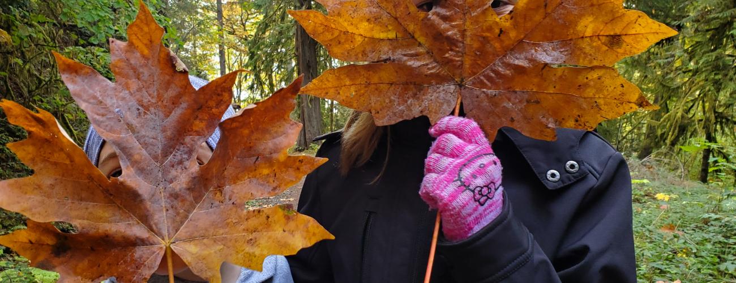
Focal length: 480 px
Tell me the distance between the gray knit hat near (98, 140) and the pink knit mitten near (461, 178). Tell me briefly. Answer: Looks like 424 millimeters.
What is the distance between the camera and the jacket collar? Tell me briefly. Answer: About 647 millimeters from the camera.
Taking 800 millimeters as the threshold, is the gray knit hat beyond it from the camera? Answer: No
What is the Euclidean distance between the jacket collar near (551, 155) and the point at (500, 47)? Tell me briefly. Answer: Around 247 millimeters.
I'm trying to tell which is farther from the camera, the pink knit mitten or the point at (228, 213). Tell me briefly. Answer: The pink knit mitten is further.
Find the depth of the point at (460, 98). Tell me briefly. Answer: The depth is 474 millimeters.
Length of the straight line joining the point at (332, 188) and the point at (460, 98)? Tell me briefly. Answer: Roughly 369 millimeters in a straight line.
